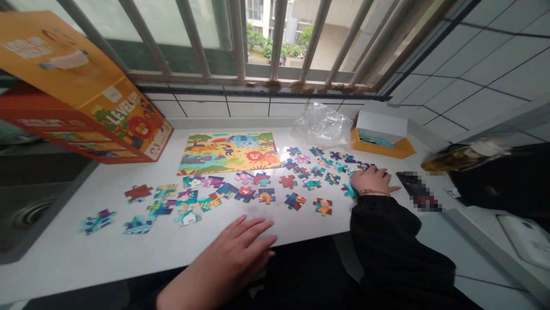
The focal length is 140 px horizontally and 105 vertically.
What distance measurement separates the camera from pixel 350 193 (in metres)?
0.42

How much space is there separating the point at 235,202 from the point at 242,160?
171 millimetres

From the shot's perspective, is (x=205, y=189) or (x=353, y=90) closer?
(x=205, y=189)

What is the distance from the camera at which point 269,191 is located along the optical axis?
0.39m

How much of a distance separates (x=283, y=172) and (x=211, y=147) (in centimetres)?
27.8

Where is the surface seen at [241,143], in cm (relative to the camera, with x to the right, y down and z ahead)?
(-14.1, -6.3, 51.8)

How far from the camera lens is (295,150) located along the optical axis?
0.53 m

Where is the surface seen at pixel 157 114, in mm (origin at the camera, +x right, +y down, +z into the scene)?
(-381, -173, 433)

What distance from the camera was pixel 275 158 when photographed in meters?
0.48

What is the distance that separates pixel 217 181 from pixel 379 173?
504mm

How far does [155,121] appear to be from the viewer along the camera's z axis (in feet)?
1.40

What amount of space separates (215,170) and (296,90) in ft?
1.46

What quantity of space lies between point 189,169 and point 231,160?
12.3 cm

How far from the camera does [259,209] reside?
0.35m

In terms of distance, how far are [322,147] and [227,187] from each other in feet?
1.29

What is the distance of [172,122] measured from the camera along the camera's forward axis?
1.664ft

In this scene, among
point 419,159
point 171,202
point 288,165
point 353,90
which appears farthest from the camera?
point 419,159

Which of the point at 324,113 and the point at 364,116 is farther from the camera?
the point at 364,116

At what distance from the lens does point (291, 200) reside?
381mm

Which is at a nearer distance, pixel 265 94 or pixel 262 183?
pixel 262 183

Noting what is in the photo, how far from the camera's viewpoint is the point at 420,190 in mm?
440

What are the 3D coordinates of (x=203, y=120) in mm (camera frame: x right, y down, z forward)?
(-294, -182, 536)

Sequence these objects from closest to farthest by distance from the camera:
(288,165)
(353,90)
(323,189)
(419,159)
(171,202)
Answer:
1. (171,202)
2. (323,189)
3. (288,165)
4. (353,90)
5. (419,159)
